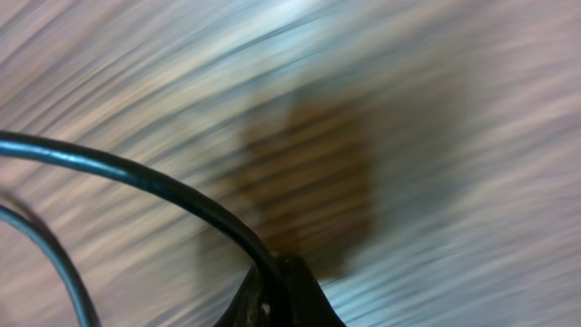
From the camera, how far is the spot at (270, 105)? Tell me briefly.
Approximately 8.9 cm.

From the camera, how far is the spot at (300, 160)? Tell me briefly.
Approximately 9.1 cm.

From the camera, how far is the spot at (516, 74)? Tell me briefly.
Approximately 8.1 cm.

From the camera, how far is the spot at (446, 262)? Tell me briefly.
Approximately 9.4 cm.

